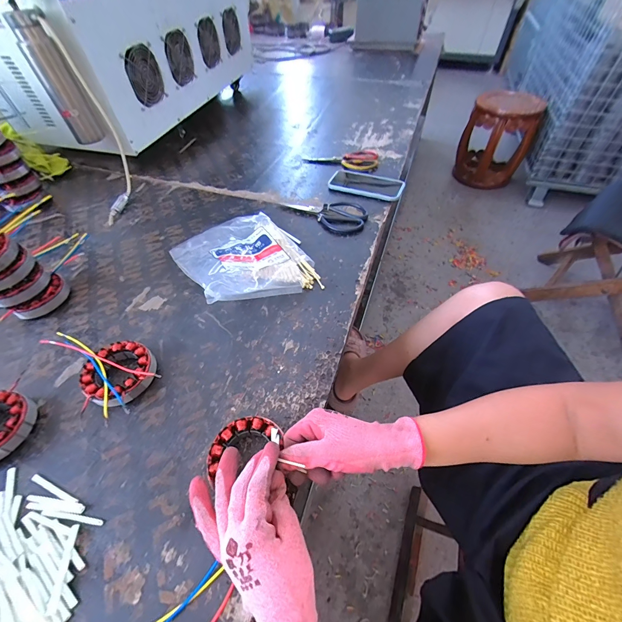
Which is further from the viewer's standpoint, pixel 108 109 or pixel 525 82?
pixel 525 82

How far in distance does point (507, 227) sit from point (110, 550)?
1.690 metres

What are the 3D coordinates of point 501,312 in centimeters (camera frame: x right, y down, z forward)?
(30.2, 0.2, 47.5)

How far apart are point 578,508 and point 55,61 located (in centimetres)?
107.6

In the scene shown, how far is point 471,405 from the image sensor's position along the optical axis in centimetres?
33.0

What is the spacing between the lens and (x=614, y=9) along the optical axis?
1.093m

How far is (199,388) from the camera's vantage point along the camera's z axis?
405 mm

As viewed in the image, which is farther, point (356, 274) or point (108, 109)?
point (108, 109)

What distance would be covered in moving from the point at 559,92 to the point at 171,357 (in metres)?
1.738

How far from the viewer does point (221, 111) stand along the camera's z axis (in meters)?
1.044

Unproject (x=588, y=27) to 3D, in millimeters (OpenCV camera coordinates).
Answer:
(1051, -1074, 1134)

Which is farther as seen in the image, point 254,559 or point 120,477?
point 120,477

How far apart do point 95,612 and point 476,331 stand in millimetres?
564

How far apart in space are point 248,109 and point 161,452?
3.768 ft

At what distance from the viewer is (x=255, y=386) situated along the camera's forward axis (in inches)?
16.00

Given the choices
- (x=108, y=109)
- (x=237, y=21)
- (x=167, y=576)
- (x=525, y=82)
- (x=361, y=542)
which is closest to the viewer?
(x=167, y=576)

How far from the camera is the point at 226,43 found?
0.988 meters

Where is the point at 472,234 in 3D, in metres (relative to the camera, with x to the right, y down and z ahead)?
(0.744, -0.352, 1.381)

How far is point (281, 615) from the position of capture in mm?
228

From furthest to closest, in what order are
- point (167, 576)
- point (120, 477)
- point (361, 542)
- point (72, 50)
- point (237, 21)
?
point (237, 21), point (361, 542), point (72, 50), point (120, 477), point (167, 576)

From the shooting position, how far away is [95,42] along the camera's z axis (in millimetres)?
603

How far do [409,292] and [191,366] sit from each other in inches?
38.77

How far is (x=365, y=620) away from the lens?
0.658 m
